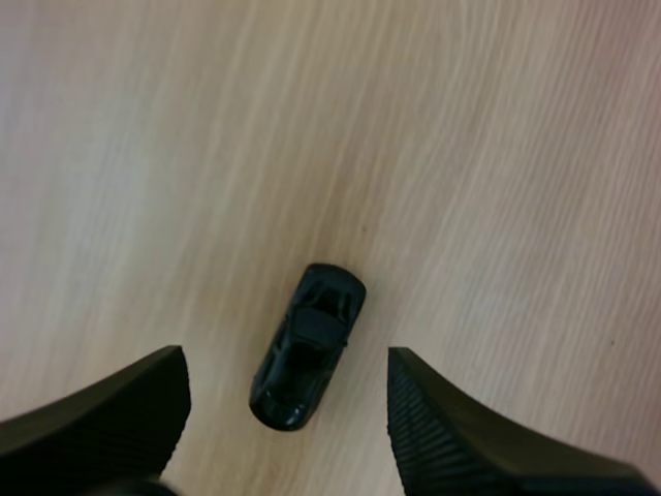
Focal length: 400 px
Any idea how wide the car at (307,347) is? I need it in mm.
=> 28
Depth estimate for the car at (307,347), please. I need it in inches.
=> 6.3
